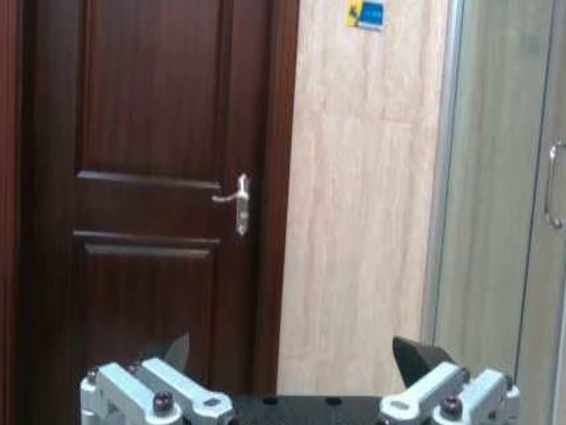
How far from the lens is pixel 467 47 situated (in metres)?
1.375

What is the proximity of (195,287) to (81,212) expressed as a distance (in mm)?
385

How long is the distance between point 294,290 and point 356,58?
57.9 centimetres

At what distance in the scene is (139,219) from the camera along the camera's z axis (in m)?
1.304

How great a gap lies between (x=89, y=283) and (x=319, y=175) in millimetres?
749

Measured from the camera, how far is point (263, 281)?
4.254 feet

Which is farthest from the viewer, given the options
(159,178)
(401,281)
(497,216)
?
(401,281)

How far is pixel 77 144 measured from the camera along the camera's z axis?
1245mm

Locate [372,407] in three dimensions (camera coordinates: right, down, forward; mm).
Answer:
(30, 49, 145)

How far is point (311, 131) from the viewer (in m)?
1.323

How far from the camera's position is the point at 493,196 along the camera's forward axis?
4.034ft

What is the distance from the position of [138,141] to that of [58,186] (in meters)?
0.250

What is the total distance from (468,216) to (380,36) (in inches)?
19.97

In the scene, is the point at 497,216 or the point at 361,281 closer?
the point at 497,216

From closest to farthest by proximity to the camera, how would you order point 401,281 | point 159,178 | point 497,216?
point 497,216, point 159,178, point 401,281

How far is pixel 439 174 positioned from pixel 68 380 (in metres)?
1.273

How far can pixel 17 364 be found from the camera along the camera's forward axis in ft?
3.874

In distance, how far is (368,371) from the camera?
141.7cm

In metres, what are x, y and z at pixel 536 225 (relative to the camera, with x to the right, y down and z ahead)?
(0.625, 0.024, 1.065)

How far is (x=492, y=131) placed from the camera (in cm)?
125.4

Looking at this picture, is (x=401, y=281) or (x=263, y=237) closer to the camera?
(x=263, y=237)

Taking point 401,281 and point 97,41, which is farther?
point 401,281

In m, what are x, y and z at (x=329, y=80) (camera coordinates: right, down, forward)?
(0.146, -0.310, 1.327)
